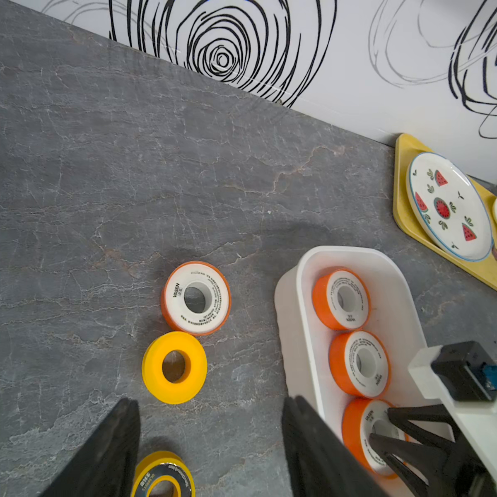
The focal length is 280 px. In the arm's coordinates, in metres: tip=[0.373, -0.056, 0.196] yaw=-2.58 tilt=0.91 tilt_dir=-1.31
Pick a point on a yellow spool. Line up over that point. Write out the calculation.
Yellow spool: pixel (178, 392)
Where the gripper would land: (138, 385)
Error right in the picture: about 0.032 m
Error up in the picture: about -0.005 m
Picture right, in the arm's axes = (cos(yaw), sin(yaw)) = (cos(-2.58), sin(-2.58)) = (-0.846, -0.533)
Picture up, in the arm's axes = (-sin(yaw), cos(yaw)) = (0.533, -0.846)
Move = error right * picture right + error up * picture up = 0.032 * (-0.846, -0.533) + (-0.005) * (0.533, -0.846) = (-0.030, -0.013) m
Target = tip + move = (0.373, -0.056) + (-0.030, -0.013) = (0.343, -0.069) m
Length of the move = sqrt((-0.030)^2 + (-0.013)^2) = 0.033 m
Lined up before moving (within 0.02 m)? 0.033 >= 0.02, so no
